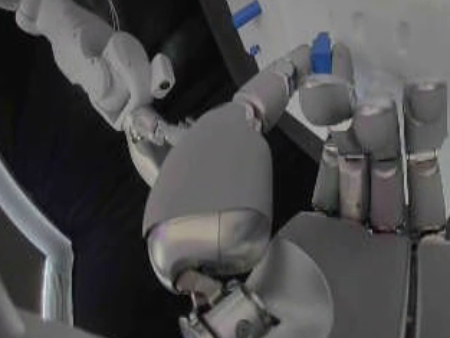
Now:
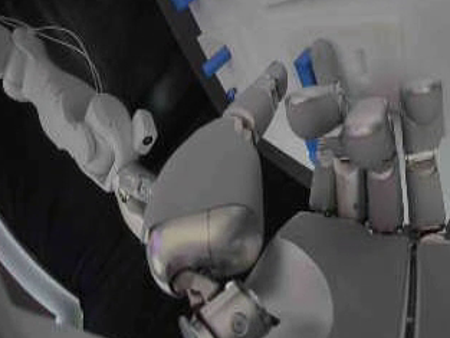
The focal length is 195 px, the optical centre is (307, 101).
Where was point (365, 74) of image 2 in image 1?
[404, 47]
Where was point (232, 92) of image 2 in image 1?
[254, 51]
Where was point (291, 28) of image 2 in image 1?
out of view
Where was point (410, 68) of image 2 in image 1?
[448, 51]
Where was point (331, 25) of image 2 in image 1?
out of view
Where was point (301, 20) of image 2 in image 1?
out of view
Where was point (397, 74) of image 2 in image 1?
[436, 54]
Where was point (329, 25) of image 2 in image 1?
out of view
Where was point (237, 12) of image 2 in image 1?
out of view
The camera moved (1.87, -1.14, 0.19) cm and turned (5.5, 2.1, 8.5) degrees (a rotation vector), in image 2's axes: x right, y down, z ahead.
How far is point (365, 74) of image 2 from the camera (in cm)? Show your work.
Match in image 1: (404, 47)
Lens distortion: too large to triangulate
Depth by eye ≈ 11.9 cm
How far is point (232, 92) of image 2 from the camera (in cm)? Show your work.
Match in image 1: (254, 51)
Lens distortion: too large to triangulate
Depth by eye ≈ 28.3 cm
